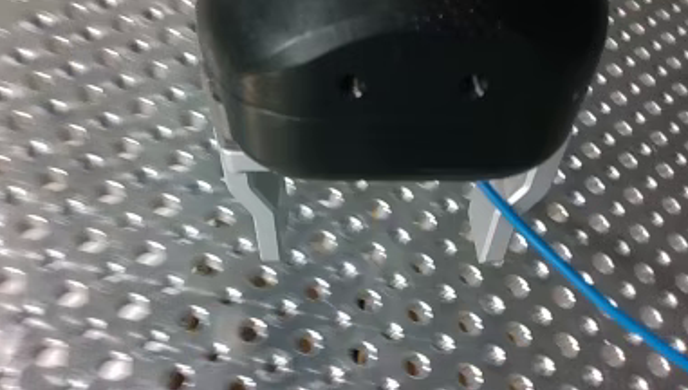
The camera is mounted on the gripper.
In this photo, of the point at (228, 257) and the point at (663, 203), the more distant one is the point at (663, 203).
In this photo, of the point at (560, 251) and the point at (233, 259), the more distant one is the point at (560, 251).
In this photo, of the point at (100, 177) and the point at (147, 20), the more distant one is the point at (147, 20).
